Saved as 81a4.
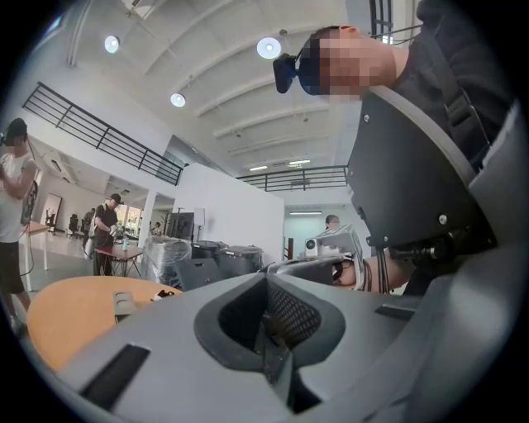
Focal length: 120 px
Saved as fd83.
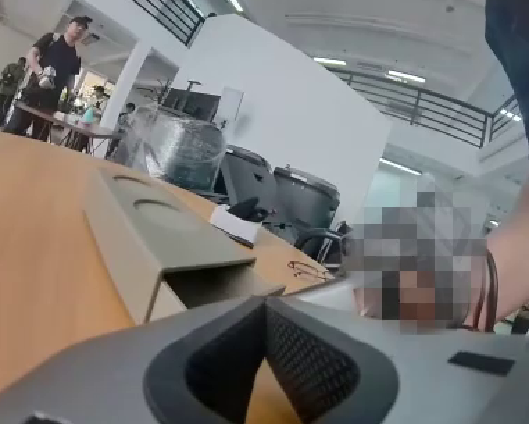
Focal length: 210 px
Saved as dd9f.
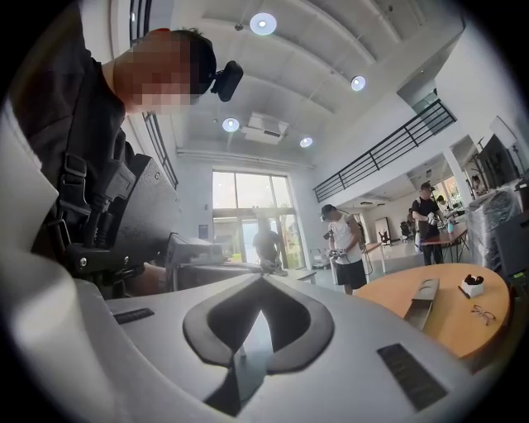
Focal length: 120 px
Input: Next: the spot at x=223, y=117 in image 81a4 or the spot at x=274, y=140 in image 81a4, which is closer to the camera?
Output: the spot at x=223, y=117 in image 81a4
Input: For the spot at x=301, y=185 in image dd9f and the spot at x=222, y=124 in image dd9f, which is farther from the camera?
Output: the spot at x=301, y=185 in image dd9f
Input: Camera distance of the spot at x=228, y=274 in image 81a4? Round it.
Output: 1.9m
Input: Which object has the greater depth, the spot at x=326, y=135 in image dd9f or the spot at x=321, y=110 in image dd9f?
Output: the spot at x=326, y=135 in image dd9f
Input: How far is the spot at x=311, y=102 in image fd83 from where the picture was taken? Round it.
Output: 2.9m
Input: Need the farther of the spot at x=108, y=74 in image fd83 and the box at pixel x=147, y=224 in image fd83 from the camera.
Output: the spot at x=108, y=74 in image fd83
